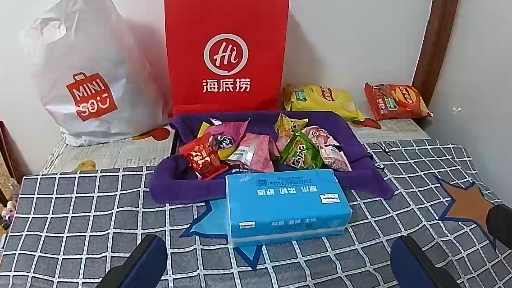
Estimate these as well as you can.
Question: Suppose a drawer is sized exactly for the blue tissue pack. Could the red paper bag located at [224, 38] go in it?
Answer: No

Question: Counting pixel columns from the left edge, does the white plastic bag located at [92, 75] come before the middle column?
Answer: Yes

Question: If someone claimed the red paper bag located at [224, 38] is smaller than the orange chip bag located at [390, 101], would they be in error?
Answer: Yes

